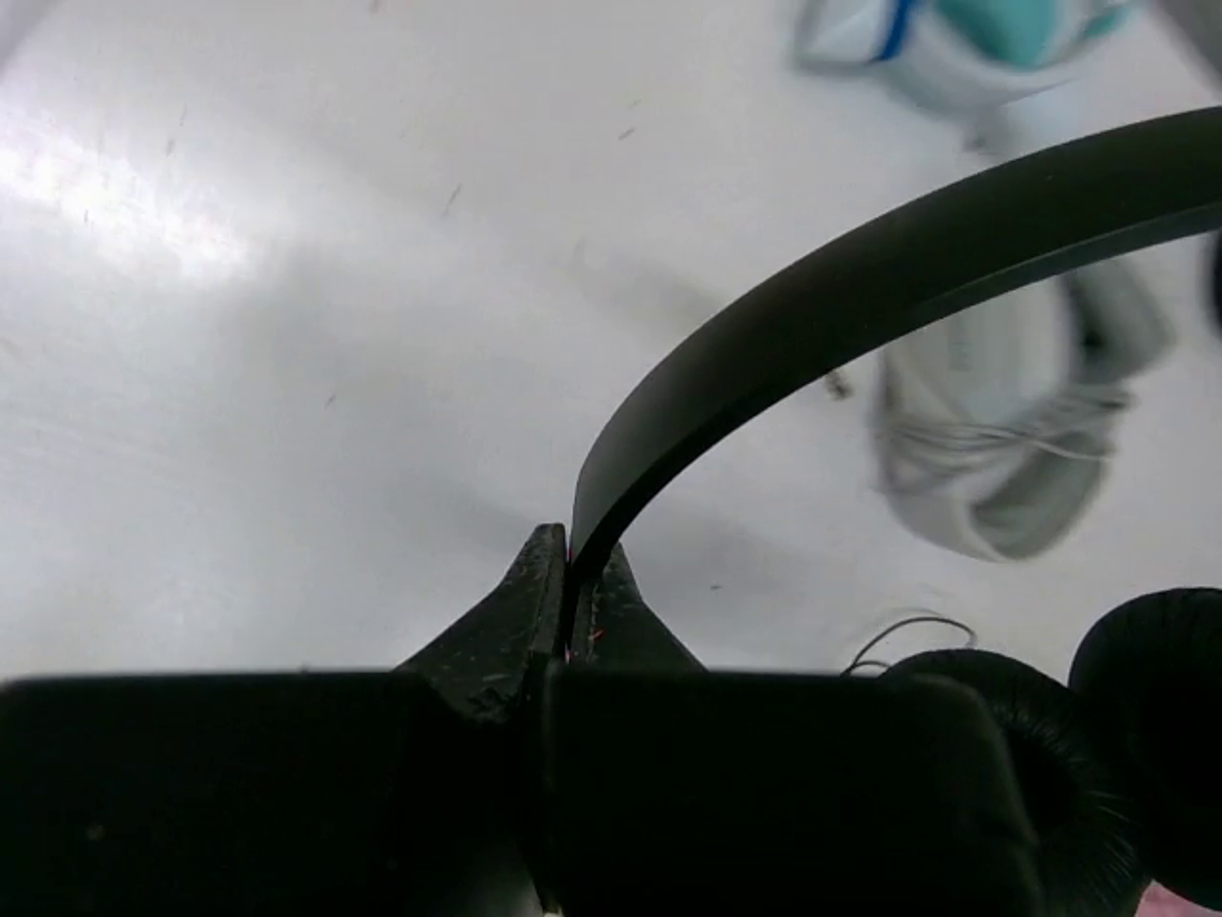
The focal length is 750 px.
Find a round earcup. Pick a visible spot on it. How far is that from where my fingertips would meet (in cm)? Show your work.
Where the fingertips would meet: at (580, 549), depth ≈ 14.9 cm
Round earcup: at (1148, 663), depth ≈ 17.0 cm
Forward = object depth - fingertip depth = 17.0 - 14.9 = 2.1 cm
Right of the fingertips ≈ 13.0 cm
Down from the fingertips ≈ 2.9 cm
Straight-line distance = √(forward² + right² + down²) = √(2.1² + 13.0² + 2.9²) = 13.5 cm
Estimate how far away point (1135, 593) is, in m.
0.60
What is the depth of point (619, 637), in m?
0.09
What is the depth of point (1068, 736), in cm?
16.3
